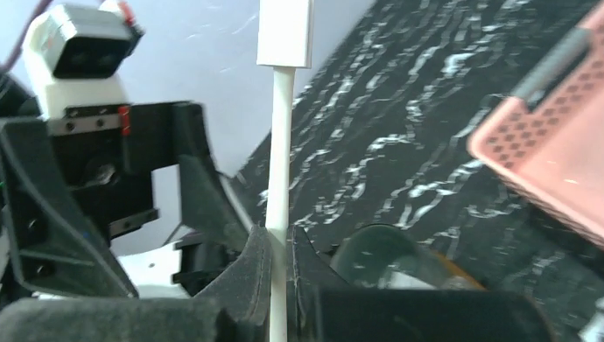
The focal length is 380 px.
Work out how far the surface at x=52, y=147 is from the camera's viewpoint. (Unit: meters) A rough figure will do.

0.23 m.

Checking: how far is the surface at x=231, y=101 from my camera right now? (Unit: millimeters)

755 mm.

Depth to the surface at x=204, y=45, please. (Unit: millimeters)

686 mm.

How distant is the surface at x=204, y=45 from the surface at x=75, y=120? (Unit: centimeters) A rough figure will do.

49 cm.

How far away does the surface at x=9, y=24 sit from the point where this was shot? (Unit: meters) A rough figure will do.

0.54 m.

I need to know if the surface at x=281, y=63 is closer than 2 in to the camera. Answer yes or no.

No.

